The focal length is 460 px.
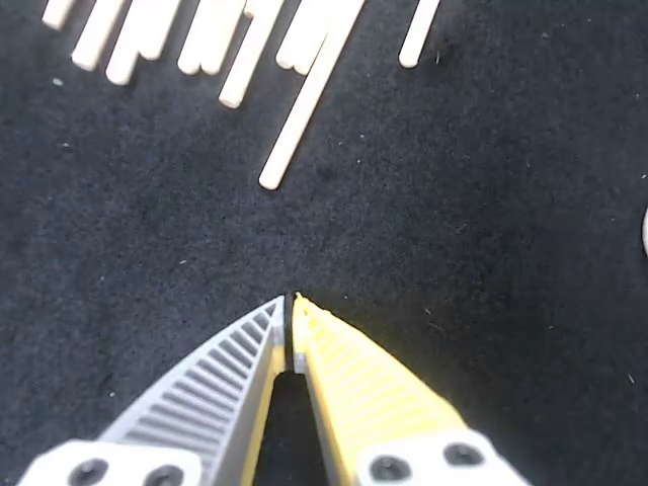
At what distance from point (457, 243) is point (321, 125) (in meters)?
0.06

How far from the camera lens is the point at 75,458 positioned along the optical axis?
73 mm

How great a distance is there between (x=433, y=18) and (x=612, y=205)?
0.301 feet

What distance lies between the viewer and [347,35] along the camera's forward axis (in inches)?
6.12

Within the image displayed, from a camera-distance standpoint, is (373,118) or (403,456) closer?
(403,456)

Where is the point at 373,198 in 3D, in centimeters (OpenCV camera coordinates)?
(1.9, -1.3, 14.8)

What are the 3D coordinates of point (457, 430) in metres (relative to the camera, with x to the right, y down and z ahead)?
(0.026, 0.035, 0.084)

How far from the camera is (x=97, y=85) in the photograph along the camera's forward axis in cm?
14.4

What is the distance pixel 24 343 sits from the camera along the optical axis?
13.2 centimetres

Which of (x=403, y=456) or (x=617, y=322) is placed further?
(x=617, y=322)

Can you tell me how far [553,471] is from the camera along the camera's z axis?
156 millimetres

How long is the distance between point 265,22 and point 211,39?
0.062ft

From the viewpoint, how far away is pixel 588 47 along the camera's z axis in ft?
0.55

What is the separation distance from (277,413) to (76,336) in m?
0.06

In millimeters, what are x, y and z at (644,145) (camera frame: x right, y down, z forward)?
(122, -34, 169)

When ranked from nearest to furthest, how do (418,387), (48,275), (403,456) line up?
(403,456) < (418,387) < (48,275)

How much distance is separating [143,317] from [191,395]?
49 mm

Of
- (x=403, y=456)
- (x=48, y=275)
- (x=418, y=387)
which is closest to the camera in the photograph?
(x=403, y=456)

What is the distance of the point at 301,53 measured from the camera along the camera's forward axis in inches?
6.02

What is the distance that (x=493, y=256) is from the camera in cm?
15.8

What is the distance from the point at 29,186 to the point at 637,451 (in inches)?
8.79

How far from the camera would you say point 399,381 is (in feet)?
0.33

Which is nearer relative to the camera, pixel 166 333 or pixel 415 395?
pixel 415 395
